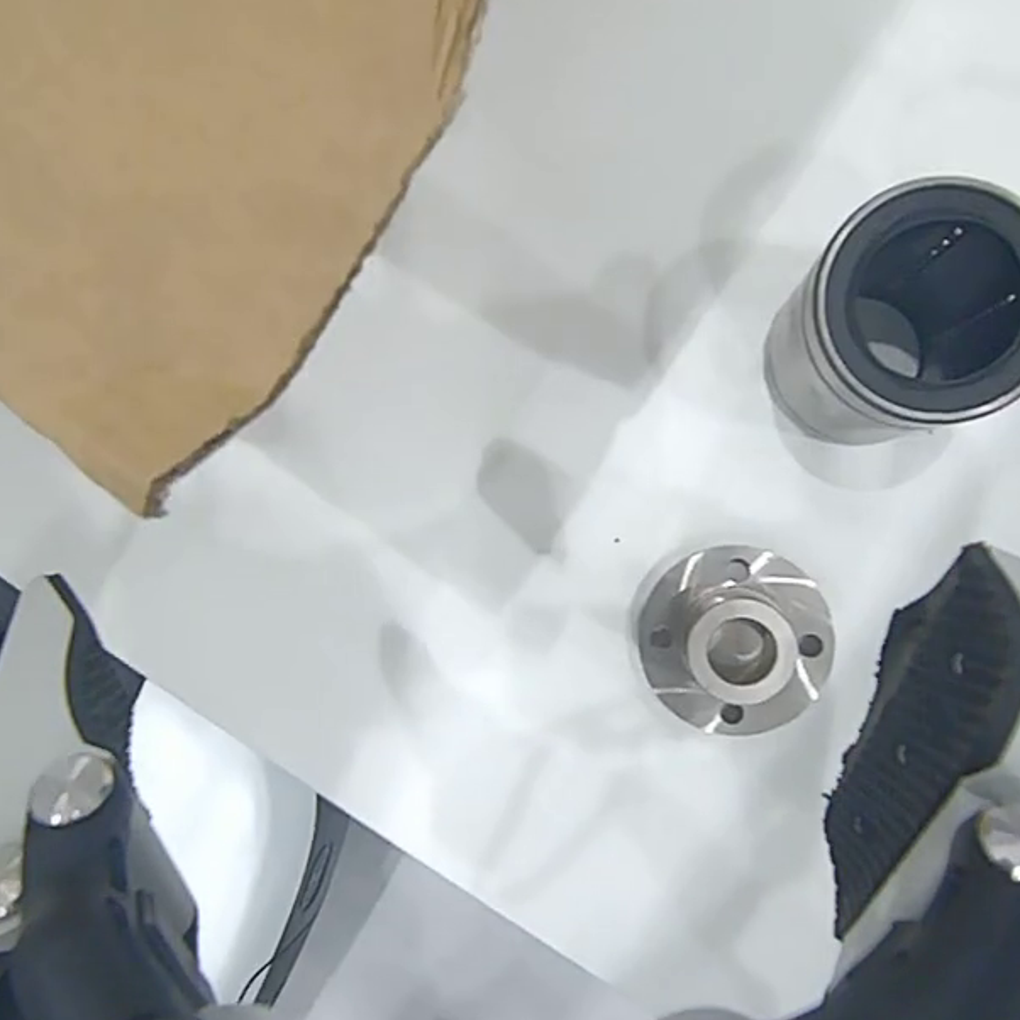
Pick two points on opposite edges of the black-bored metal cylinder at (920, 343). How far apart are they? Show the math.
True span: about 5.2 cm
Endpoints: (888, 191), (938, 429)
Apparent span = sqrt((938 - 888)^2 + (429 - 191)^2) = 243 px
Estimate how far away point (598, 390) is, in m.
0.249
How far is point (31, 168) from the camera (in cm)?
9.2
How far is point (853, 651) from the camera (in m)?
0.237
